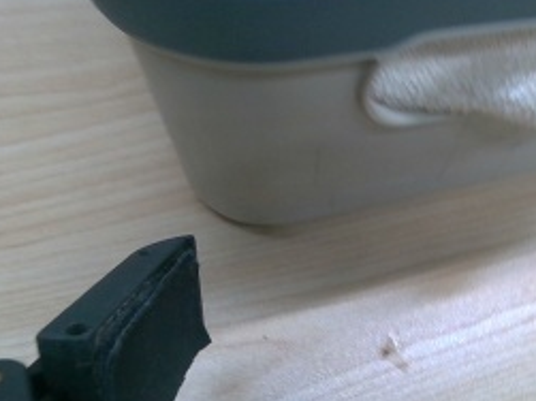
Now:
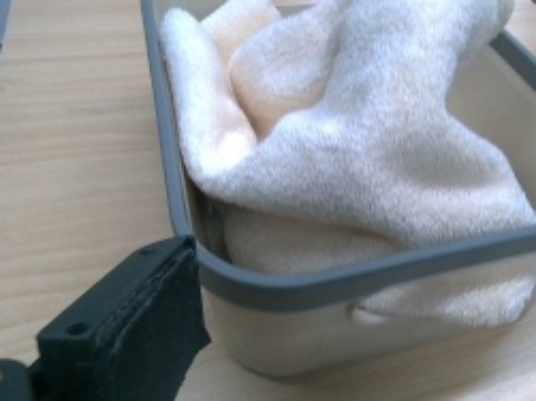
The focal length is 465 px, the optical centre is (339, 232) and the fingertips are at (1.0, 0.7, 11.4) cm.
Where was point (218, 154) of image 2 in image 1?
out of view
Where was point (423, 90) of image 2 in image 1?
out of view
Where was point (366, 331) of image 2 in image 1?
[384, 146]
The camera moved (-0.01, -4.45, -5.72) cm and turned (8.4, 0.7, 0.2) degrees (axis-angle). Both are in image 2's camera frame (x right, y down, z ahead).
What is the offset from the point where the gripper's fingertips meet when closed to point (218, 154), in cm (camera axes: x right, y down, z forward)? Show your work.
Same point in image 1: out of view, so can't triangulate
Estimated depth ≈ 19.2 cm
Right of the camera = (x - centre x) · depth / focal length = (218 - 339) · 19.2 / 465 = -5.0 cm
Down from the camera = (y - centre y) · depth / focal length = (154 - 232) · 19.2 / 465 = -3.2 cm
From the fingertips = (right, down, depth) - fingertips = (-5.0, -3.2, 19.2) - (1.0, 0.7, 11.4) = (-6.0, -3.9, 7.8) cm
Would the fingertips close on that exact spot? no
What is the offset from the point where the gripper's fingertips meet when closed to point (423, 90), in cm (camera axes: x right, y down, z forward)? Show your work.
Same point in image 1: out of view, so can't triangulate
Estimated depth ≈ 14.6 cm
Right of the camera = (x - centre x) · depth / focal length = (423 - 339) · 14.6 / 465 = 2.6 cm
Down from the camera = (y - centre y) · depth / focal length = (90 - 232) · 14.6 / 465 = -4.5 cm
From the fingertips = (right, down, depth) - fingertips = (2.6, -4.5, 14.6) - (1.0, 0.7, 11.4) = (1.6, -5.2, 3.2) cm
Would the fingertips close on that exact spot? no
